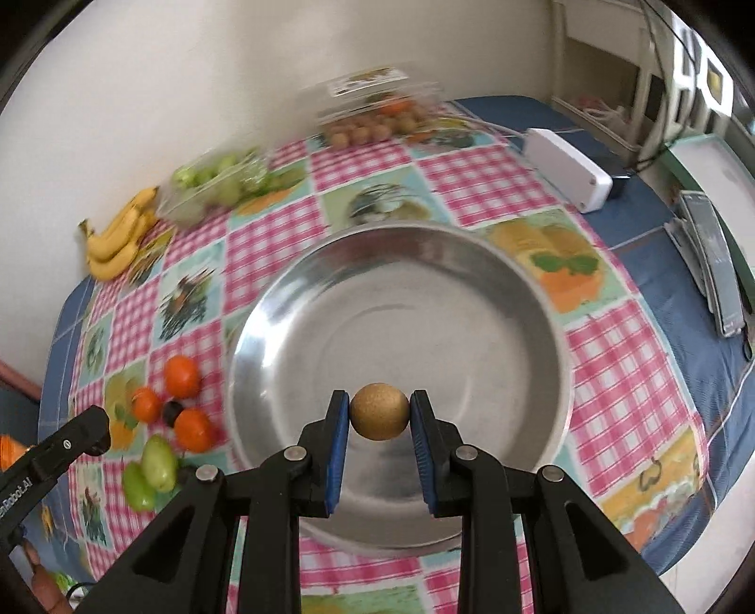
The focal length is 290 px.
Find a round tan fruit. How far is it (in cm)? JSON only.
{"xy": [380, 412], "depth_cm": 11.0}
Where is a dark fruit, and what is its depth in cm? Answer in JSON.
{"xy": [172, 412], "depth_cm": 20.2}
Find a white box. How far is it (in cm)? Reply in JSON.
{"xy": [566, 170], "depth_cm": 22.3}
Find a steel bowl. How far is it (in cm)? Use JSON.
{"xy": [401, 326], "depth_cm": 21.6}
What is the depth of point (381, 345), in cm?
21.3
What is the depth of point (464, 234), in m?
0.202
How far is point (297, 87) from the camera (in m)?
0.332
